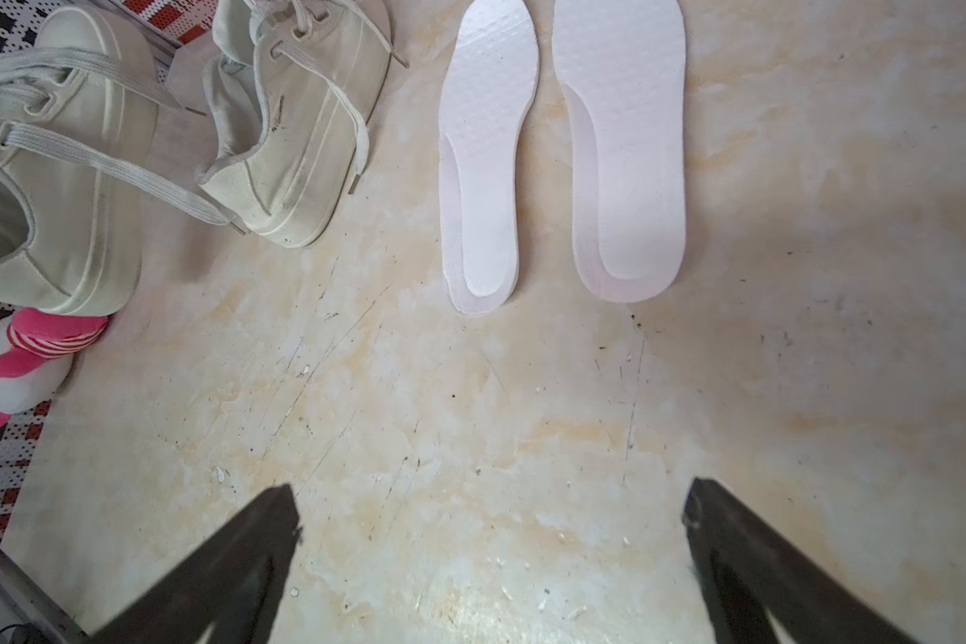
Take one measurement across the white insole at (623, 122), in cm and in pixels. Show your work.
True size ≈ 6.8 cm
Endpoints: (571, 127), (682, 118)
Size in the image = √((682 − 571)² + (127 − 118)²) = 111 px
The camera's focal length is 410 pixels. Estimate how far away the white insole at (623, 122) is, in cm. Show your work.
Distance from the camera = focal length × true size / size in the image = 410 × 6.8 / 111 = 25.1 cm
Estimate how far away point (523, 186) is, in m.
0.279
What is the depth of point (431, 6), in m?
0.384
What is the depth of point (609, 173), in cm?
24.2
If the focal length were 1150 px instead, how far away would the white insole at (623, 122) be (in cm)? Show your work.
Distance from the camera = focal length × true size / size in the image = 1150 × 6.8 / 111 = 70.5 cm
